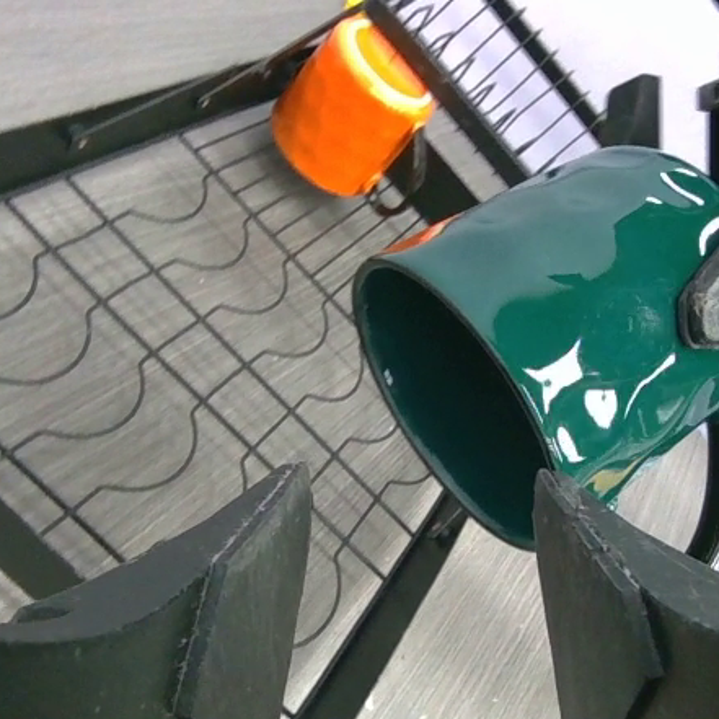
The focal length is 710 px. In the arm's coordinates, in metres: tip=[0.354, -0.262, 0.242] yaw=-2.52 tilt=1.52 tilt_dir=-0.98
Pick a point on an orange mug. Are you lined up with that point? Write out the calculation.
Orange mug: at (352, 110)
Spot straight below the gripper: (118, 683)
Gap right in the image ≈ 0.035 m
Gap up in the image ≈ 0.346 m
Image right, in the arm's axes = (cos(yaw), sin(yaw)) = (cos(-2.52), sin(-2.52)) = (-0.813, -0.582)
Image up, in the arm's axes = (-sin(yaw), cos(yaw)) = (0.582, -0.813)
Move = gap right × image right + gap up × image up = 0.035 × (-0.813, -0.582) + 0.346 × (0.582, -0.813) = (0.173, -0.302) m
New position = tip + move = (0.354, -0.262) + (0.173, -0.302) = (0.527, -0.564) m
Distance to move = √(0.173² + (-0.302)²) = 0.348 m
Lined up (within 0.02 m)? 0.348 ≥ 0.02, so no
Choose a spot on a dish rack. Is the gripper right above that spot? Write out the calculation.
Dish rack: at (44, 300)
Spot straight below the gripper: (118, 683)
Gap right in the image ≈ -0.081 m
Gap up in the image ≈ 0.162 m
Image right, in the arm's axes = (cos(yaw), sin(yaw)) = (cos(-2.52), sin(-2.52)) = (-0.813, -0.582)
Image up, in the arm's axes = (-sin(yaw), cos(yaw)) = (0.582, -0.813)
Move = gap right × image right + gap up × image up = -0.081 × (-0.813, -0.582) + 0.162 × (0.582, -0.813) = (0.160, -0.085) m
New position = tip + move = (0.354, -0.262) + (0.160, -0.085) = (0.514, -0.347) m
Distance to move = √(0.160² + (-0.085)²) = 0.181 m
Lined up (within 0.02 m)? 0.181 ≥ 0.02, so no
